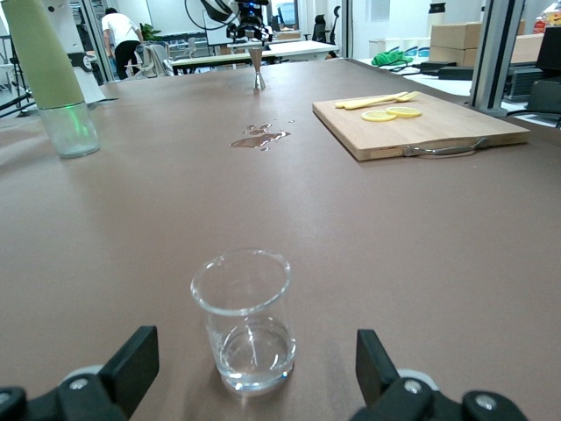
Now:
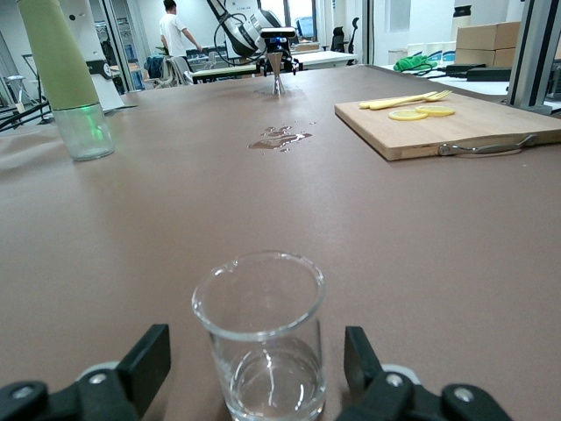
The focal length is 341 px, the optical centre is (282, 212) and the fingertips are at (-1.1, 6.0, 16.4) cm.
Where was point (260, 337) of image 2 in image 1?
[242, 312]
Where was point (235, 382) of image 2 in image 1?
[224, 348]
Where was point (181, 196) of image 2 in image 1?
[169, 195]
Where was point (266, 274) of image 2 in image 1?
[248, 266]
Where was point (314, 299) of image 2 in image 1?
[284, 285]
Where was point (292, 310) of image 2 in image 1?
[267, 293]
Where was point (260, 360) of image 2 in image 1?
[244, 334]
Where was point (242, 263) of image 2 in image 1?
[228, 258]
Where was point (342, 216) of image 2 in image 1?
[314, 213]
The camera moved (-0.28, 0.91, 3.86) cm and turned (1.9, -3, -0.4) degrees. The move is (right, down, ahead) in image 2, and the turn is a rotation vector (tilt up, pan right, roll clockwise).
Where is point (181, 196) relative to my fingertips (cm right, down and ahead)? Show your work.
In image 1: (169, 195)
Lens distortion: small, but the parallax is too slight for a reliable depth
Depth by eye ~ 36.8 cm
Right of the camera = (x - centre x) * depth / focal length = (181 - 282) * 36.8 / 341 = -10.9 cm
Down from the camera = (y - centre y) * depth / focal length = (196 - 212) * 36.8 / 341 = -1.7 cm
From the fingertips = (right, down, depth) - fingertips = (-10.9, -1.7, 36.8) - (-1.1, 6.0, 16.4) = (-9.8, -7.7, 20.4) cm
Between the fingers? no
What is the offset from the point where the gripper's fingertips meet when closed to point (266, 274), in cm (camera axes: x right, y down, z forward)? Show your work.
In image 1: (248, 266)
Lens distortion: small
With the camera's turn undone = (248, 266) rotated by (-1.9, 3, 0.4) degrees = (265, 277)
Disparity in y = 277 - 274 = 3 px, too small to triangulate
Depth by eye ~ 18.3 cm
Right of the camera = (x - centre x) * depth / focal length = (266 - 282) * 18.3 / 341 = -0.9 cm
Down from the camera = (y - centre y) * depth / focal length = (274 - 212) * 18.3 / 341 = 3.3 cm
From the fingertips = (right, down, depth) - fingertips = (-0.9, 3.3, 18.3) - (-1.1, 6.0, 16.4) = (0.2, -2.7, 1.9) cm
Between the fingers? no
